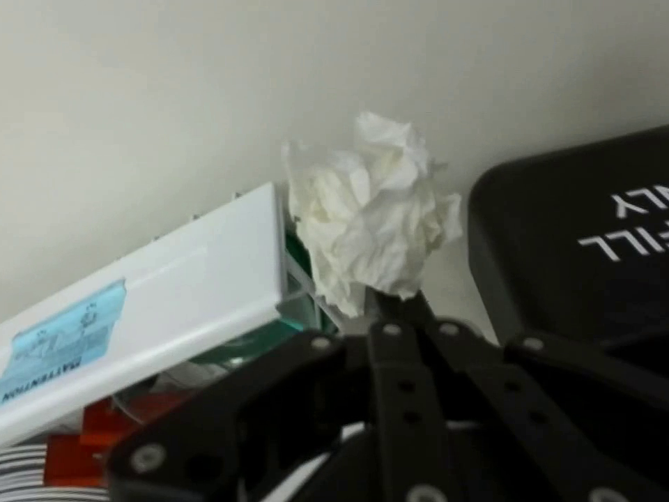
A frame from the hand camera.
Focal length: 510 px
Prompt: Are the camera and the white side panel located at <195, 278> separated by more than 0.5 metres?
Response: no

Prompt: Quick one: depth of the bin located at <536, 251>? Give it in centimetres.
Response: about 25.8 centimetres

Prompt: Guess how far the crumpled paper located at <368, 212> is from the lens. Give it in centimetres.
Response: about 14.6 centimetres

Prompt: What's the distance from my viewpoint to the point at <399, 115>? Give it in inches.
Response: about 12.7 inches

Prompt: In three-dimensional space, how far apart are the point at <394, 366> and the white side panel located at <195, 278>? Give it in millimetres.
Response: about 173 millimetres

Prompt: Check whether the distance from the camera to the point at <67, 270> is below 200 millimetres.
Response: no

